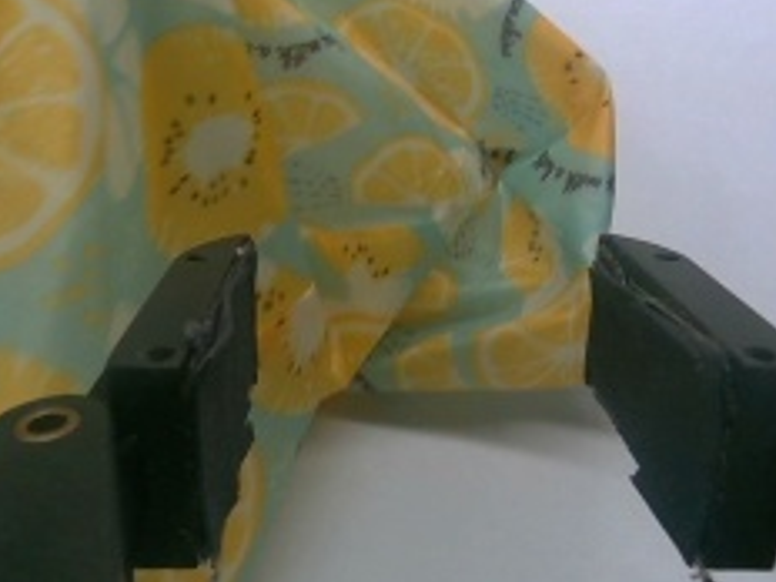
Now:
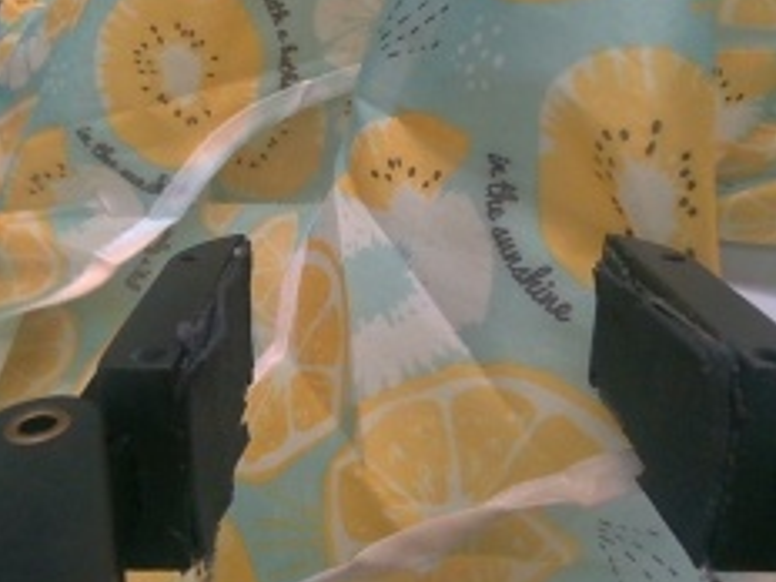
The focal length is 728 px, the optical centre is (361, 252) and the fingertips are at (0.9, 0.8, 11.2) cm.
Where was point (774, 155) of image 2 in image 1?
[444, 305]
